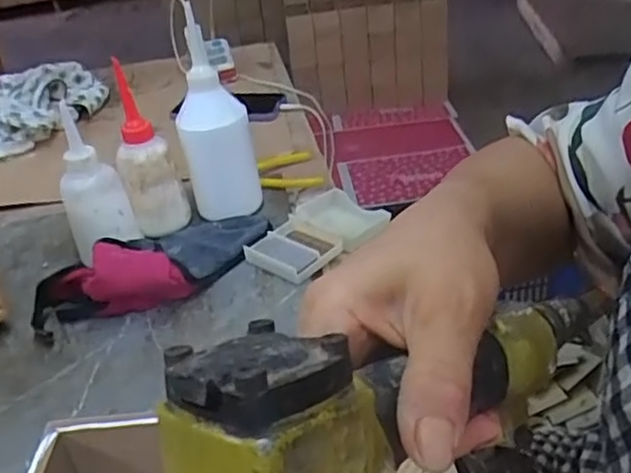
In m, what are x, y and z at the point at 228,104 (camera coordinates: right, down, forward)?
(-0.085, -0.130, 0.638)

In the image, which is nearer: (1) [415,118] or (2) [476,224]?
(2) [476,224]

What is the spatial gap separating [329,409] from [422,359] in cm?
5.0

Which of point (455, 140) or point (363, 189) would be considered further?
point (455, 140)

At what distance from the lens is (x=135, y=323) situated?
22.16 inches

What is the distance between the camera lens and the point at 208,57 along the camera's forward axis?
43.50 inches

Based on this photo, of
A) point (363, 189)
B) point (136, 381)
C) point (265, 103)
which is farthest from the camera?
point (363, 189)

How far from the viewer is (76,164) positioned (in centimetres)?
58.4

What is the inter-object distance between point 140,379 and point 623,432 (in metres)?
0.359

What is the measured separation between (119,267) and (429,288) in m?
0.379

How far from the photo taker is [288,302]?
564mm

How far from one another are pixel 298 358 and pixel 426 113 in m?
2.055

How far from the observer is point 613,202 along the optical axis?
350mm

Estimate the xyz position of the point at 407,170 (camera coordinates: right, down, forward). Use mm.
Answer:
(268, -191, 1886)

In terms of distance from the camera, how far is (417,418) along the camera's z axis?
0.203 meters

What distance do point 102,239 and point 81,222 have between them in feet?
0.083

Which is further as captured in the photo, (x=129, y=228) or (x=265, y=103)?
(x=265, y=103)

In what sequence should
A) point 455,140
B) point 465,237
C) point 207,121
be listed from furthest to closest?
point 455,140, point 207,121, point 465,237

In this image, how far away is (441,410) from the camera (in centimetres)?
20.5

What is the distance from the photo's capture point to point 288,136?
86.8cm

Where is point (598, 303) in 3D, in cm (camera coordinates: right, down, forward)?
(15.6, 3.7, 35.8)

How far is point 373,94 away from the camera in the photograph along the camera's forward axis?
228.0 centimetres

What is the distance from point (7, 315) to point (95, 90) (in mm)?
527
